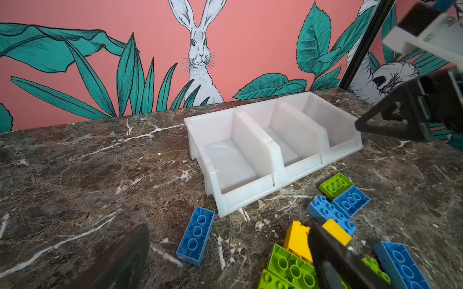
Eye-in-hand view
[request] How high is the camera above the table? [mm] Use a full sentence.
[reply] The camera is 265 millimeters above the table.
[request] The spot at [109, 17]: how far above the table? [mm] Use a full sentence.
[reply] Relative to the table, the height of the spot at [109, 17] is 208 millimeters.
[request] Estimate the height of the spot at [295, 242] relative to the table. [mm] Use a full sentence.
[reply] Measured up from the table, the spot at [295, 242] is at 30 millimeters.
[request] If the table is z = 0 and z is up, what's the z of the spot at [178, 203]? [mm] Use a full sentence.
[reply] Relative to the table, the height of the spot at [178, 203] is 0 millimeters.
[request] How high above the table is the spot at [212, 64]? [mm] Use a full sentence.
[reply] Measured up from the table, the spot at [212, 64] is at 103 millimeters.
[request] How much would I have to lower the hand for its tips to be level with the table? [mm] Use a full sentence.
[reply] The tool tip's height over the table is 166 millimeters.
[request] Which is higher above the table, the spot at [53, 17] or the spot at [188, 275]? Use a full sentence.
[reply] The one that's higher is the spot at [53, 17].
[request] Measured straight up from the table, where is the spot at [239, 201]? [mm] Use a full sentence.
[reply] The spot at [239, 201] is 33 millimeters above the table.
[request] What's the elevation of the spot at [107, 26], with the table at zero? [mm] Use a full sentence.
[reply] The spot at [107, 26] is 193 millimeters above the table.
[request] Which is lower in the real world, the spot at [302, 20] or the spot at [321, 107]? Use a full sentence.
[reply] Of the spot at [302, 20] and the spot at [321, 107], the spot at [321, 107] is lower.
